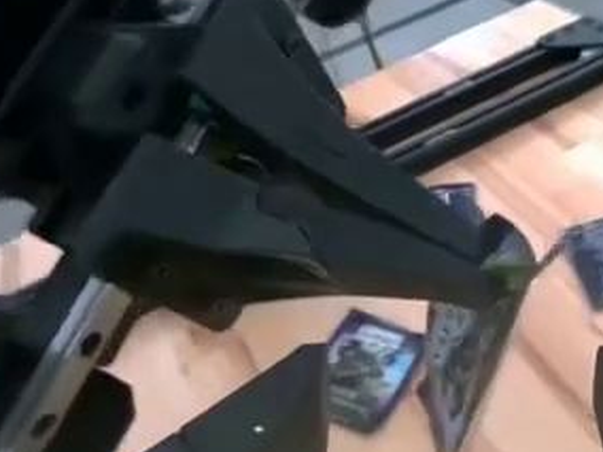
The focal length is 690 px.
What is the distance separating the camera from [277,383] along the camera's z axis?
0.089 metres

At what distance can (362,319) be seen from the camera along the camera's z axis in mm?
443

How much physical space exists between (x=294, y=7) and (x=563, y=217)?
0.333 meters

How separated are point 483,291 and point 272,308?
0.357 metres

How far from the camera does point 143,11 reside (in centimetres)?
16.7

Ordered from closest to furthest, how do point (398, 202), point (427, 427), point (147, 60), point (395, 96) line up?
point (398, 202) < point (147, 60) < point (427, 427) < point (395, 96)

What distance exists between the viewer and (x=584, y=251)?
1.384 feet

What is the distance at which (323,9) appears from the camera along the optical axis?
0.209 m

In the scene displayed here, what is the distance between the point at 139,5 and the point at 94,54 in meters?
0.017

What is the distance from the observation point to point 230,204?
0.145m

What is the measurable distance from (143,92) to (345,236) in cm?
5.6

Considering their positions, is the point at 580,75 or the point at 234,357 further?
the point at 580,75

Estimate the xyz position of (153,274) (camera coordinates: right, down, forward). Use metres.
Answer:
(-0.030, 0.011, 0.152)

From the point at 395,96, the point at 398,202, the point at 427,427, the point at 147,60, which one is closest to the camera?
the point at 398,202

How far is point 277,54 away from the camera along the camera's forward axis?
5.92 inches

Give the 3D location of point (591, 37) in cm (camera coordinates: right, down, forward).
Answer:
(25.7, -16.8, 58.4)

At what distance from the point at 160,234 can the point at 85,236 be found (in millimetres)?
14

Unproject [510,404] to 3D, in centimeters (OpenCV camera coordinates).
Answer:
(11.5, 9.8, 36.2)

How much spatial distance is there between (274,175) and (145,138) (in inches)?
1.08

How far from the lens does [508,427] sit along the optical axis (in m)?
0.352

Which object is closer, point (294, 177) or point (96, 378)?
point (294, 177)

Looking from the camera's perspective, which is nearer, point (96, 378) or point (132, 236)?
point (132, 236)

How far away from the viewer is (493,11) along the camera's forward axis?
268.4 centimetres
